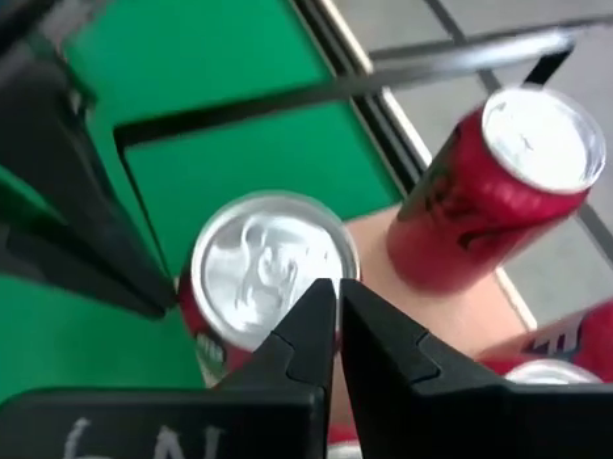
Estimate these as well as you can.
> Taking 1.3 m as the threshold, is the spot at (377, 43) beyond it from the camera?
yep
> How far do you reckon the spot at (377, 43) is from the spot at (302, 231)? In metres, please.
1.782
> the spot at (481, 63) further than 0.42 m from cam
nope
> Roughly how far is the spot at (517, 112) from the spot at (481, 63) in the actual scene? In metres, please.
0.027
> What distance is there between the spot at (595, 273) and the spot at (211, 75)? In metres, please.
1.414
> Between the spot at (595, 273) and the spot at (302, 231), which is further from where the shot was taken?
spot at (595, 273)
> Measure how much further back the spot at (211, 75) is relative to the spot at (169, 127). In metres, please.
0.252
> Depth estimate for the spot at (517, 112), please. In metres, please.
0.185
